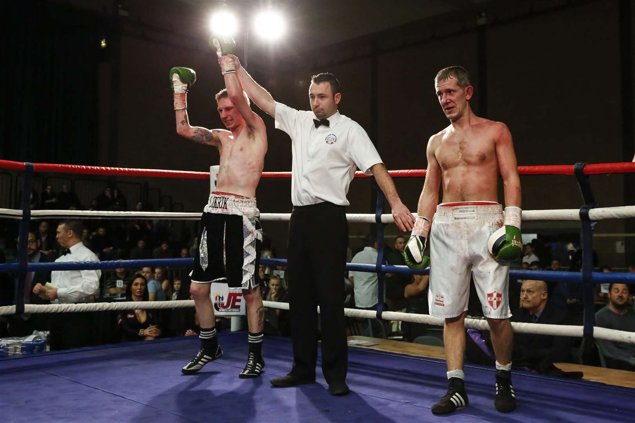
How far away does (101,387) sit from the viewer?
213cm

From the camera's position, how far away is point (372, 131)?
11234 millimetres

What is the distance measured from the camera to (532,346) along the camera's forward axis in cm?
298

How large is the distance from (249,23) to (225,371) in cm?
442

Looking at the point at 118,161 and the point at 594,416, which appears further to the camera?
the point at 118,161

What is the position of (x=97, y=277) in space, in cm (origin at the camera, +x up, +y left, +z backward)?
(-43, 143, -365)

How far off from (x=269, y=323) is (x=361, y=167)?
2.48m

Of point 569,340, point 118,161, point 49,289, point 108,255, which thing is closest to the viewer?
point 569,340

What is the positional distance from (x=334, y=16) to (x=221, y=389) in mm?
9414

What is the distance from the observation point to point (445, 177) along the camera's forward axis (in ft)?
6.93

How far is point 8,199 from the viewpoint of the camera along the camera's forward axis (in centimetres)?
809

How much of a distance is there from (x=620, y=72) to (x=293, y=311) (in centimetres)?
807

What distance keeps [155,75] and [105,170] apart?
7892mm

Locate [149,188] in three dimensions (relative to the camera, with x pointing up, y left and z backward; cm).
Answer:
(39, 293, -979)

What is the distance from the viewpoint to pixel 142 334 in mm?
3908

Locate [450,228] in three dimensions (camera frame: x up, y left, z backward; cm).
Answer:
(-6, -49, -204)

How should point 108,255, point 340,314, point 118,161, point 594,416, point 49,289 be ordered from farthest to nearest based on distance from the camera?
point 118,161 > point 108,255 > point 49,289 > point 340,314 > point 594,416

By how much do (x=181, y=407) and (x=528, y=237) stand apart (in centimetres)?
790

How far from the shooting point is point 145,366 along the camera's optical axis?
8.23ft

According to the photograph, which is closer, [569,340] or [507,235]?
[507,235]

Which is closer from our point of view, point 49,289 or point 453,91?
point 453,91

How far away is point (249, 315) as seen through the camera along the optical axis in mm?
2559

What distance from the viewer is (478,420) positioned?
5.89 feet
